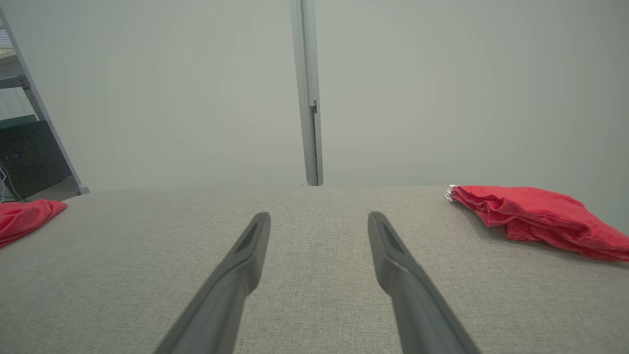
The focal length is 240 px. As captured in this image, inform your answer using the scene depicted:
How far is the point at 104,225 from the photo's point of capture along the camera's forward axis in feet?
1.270

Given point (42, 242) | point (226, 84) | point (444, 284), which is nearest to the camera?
point (444, 284)

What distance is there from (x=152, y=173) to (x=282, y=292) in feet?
2.984

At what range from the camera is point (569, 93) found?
56.3 cm

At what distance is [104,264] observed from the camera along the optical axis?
0.967ft

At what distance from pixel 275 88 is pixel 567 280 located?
723 mm

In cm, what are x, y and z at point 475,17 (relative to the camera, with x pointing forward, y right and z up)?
(54.1, 37.1, 41.5)

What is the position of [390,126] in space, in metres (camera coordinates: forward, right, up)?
(0.684, 0.215, 0.202)

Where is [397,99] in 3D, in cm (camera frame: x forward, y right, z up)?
(65.1, 22.4, 26.4)

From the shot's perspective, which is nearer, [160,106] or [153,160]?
[160,106]

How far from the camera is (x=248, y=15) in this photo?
636 millimetres

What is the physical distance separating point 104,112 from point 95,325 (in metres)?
0.902

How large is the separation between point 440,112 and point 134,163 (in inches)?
41.49

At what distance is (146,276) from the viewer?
0.271 metres

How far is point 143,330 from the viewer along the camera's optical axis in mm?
215

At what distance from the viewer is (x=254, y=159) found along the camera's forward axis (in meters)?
0.821

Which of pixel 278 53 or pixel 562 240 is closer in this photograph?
pixel 562 240

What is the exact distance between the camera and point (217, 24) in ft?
2.154

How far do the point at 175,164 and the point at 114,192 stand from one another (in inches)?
14.07

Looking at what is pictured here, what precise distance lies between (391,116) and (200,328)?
0.709 metres

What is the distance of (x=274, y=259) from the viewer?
280 mm

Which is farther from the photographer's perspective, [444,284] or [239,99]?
[239,99]

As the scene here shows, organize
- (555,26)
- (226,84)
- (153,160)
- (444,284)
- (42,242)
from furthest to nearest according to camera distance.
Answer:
(153,160) > (226,84) > (555,26) > (42,242) > (444,284)
